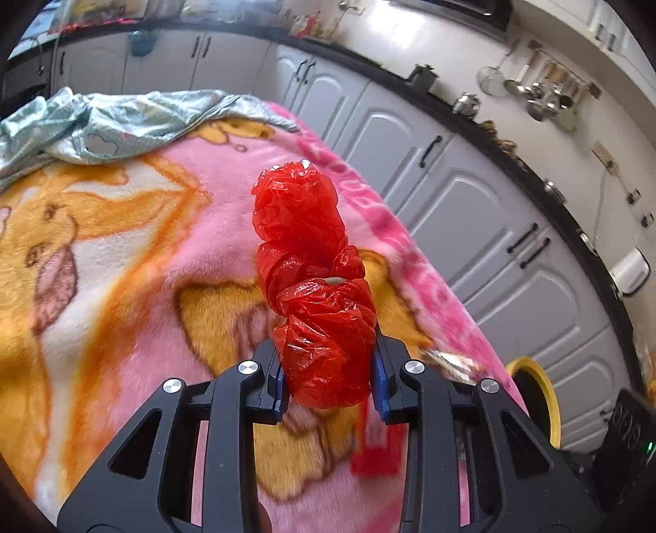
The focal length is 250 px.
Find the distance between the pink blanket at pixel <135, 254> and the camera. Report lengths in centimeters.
15.5
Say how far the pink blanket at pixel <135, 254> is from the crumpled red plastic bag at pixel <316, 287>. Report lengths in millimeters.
157
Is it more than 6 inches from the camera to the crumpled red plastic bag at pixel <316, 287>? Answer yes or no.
no
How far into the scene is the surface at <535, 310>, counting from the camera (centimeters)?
57.5
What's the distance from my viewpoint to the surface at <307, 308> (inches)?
3.5
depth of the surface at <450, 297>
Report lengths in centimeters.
28.6
